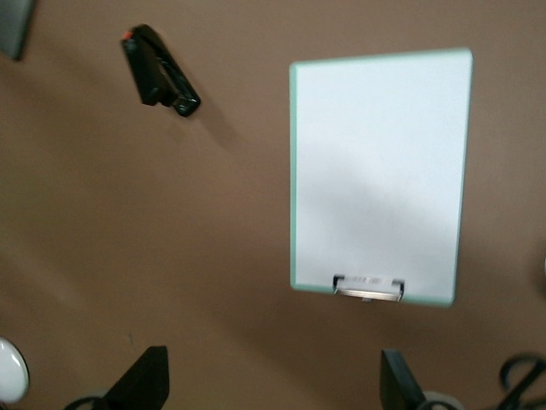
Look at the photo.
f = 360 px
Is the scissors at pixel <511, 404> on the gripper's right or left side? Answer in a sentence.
To bring the tool in line with the scissors at pixel <511, 404>, nudge it right.

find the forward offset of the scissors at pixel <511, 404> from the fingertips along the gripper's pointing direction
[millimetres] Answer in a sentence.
Counting only the direction the gripper points, the scissors at pixel <511, 404> is ahead of the jaw tips by 271 mm.

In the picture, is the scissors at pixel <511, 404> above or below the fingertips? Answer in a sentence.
The scissors at pixel <511, 404> appears below the fingertips in the picture.

